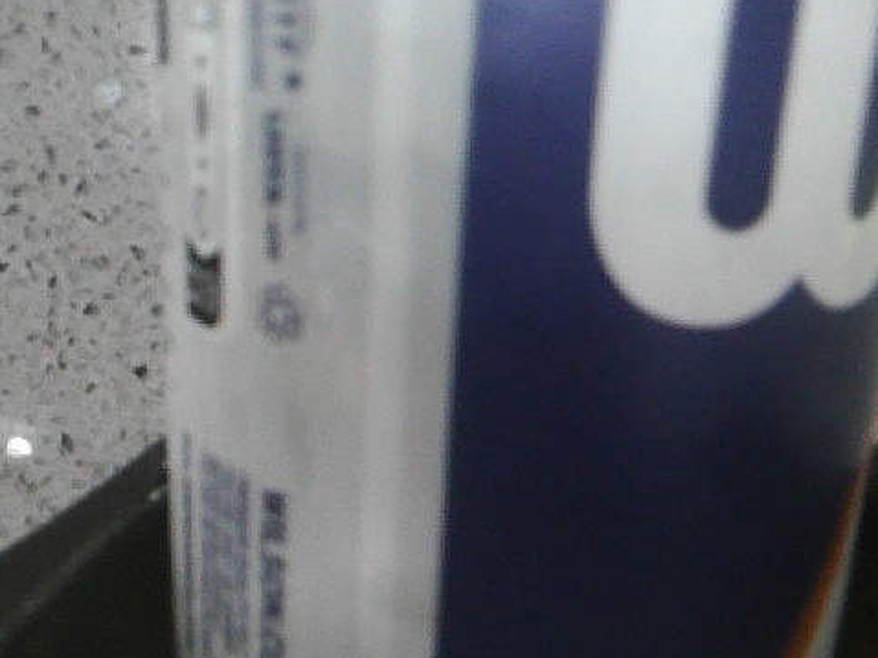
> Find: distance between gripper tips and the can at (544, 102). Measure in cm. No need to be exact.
~7 cm.
